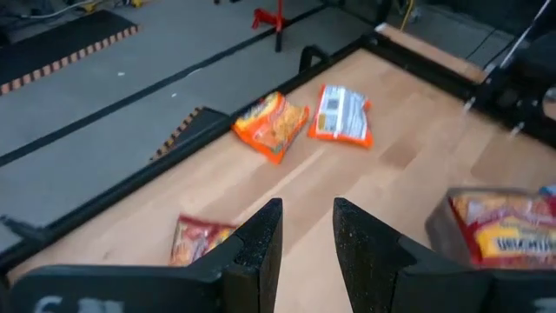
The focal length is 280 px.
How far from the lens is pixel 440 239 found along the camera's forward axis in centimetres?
42.3

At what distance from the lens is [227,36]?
228.1 centimetres

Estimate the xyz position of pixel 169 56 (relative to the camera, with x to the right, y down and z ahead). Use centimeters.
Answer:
(-81.8, -76.2, 206.7)

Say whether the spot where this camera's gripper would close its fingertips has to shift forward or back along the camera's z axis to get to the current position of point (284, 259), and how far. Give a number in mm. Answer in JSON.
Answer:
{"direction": "forward", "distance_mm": 294}

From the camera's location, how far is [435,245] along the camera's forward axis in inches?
17.00

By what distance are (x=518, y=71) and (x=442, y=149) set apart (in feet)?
0.71

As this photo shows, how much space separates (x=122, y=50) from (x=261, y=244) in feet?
8.08

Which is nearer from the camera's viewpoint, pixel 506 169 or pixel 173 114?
pixel 506 169

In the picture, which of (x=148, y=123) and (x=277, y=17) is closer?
(x=148, y=123)

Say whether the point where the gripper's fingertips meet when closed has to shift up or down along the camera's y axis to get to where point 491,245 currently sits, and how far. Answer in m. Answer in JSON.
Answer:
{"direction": "down", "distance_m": 0.083}

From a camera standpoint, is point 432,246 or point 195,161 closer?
point 432,246

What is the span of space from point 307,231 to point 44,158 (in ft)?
5.39

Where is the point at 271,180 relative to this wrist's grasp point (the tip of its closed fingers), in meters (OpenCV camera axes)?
(-0.026, 0.017, 0.375)

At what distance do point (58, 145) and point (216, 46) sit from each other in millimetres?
1266

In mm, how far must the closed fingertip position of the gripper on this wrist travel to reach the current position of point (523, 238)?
368

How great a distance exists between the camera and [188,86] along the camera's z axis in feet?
6.17

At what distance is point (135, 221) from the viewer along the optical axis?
1.375 feet

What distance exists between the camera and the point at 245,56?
6.998 ft

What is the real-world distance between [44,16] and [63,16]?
12.4 cm

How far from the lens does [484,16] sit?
2808 millimetres

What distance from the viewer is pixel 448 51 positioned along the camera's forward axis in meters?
2.36

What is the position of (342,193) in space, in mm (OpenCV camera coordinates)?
(106, 58, 481)

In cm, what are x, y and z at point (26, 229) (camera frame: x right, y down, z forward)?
(-34.3, 9.4, 37.5)

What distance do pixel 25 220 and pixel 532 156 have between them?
1822 millimetres

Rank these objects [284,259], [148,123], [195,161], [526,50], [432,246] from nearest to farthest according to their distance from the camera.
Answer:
[284,259], [432,246], [195,161], [526,50], [148,123]

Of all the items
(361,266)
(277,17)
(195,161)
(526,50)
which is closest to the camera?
(361,266)

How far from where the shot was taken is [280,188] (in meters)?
0.48
